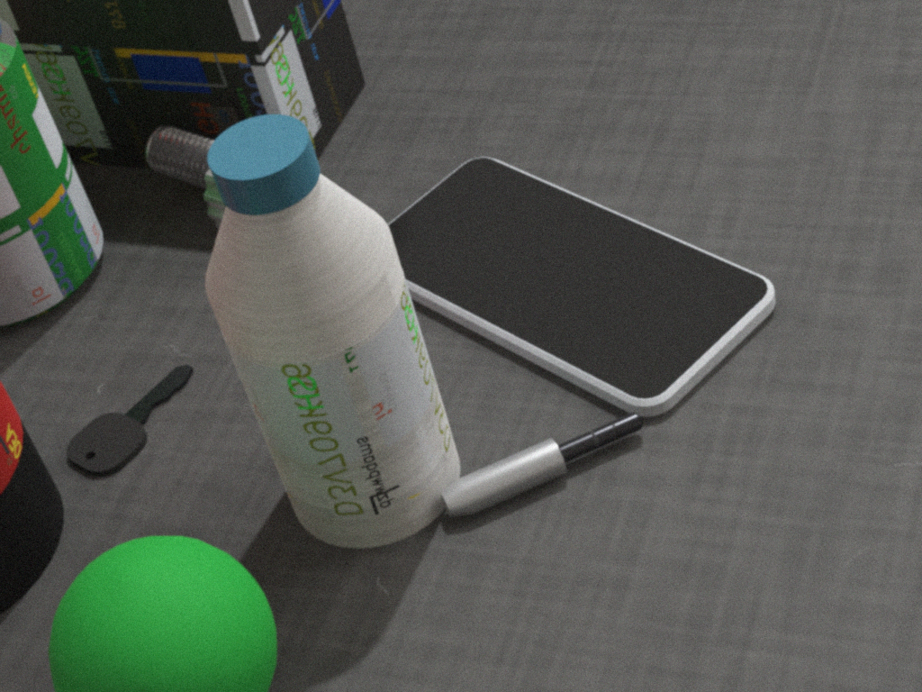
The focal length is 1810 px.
closest to lens, the bottle seen at [326, 341] or the key seen at [122, 430]: the bottle
depth of the plug seen at [529, 468]: 0.591 m
the spot at [383, 458] camera range: 0.569 m
the spot at [781, 483] z-depth: 0.579 m
distance from camera to the phone seen at [575, 285]: 0.654 m
